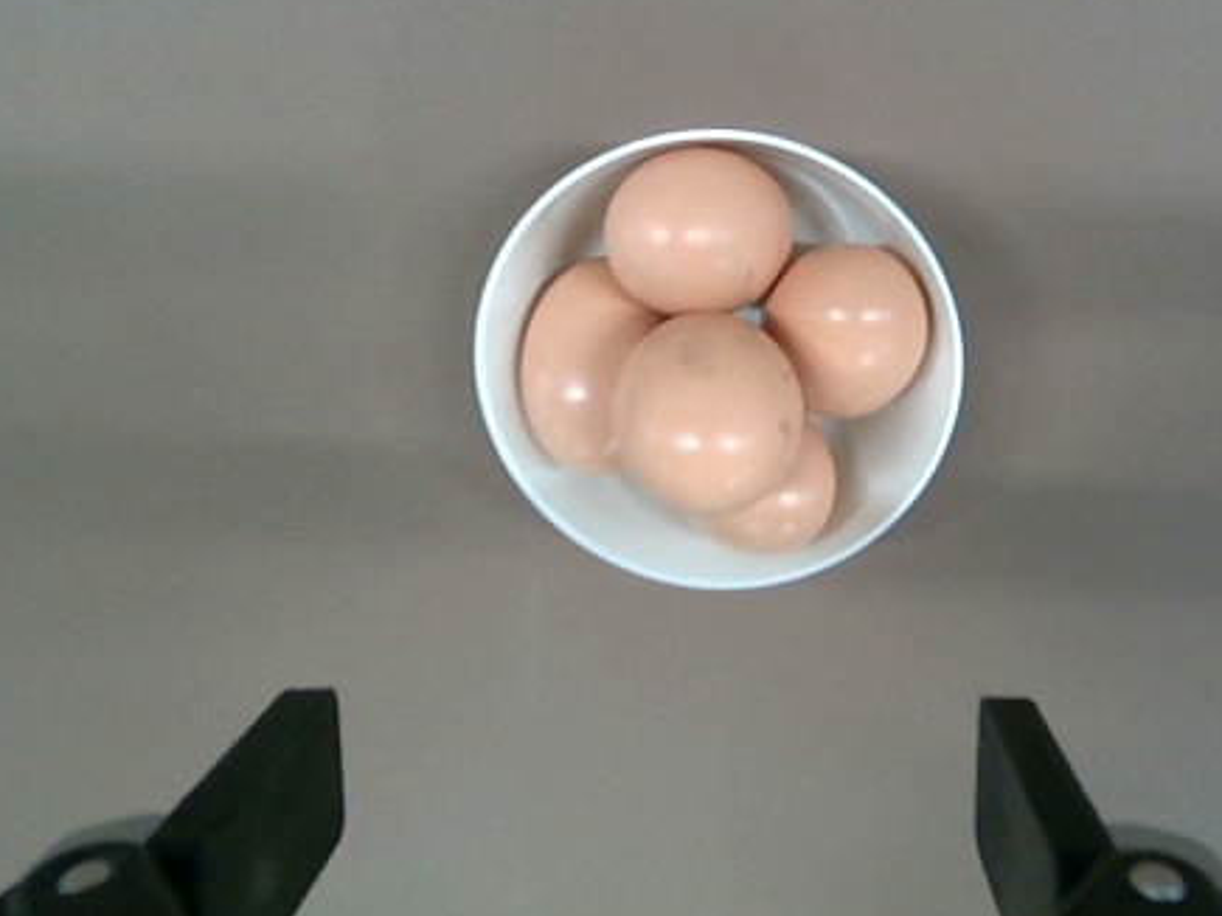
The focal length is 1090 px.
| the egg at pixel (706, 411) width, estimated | 4.4 centimeters |
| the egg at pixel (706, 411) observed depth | 23.0 centimeters |
